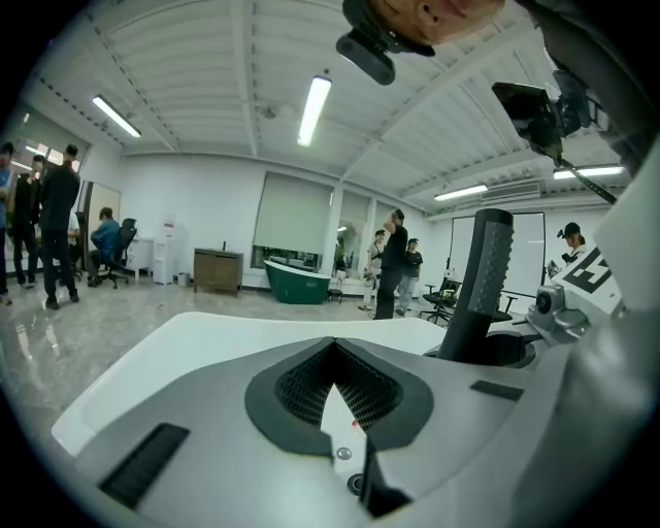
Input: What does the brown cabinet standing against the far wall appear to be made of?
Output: The brown cabinet appears to be made of wood.
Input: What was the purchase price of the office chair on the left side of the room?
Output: The photo does not reveal its price.
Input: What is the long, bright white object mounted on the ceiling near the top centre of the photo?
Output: A ceiling light.
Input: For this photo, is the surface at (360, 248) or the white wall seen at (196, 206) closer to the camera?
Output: the white wall seen at (196, 206)
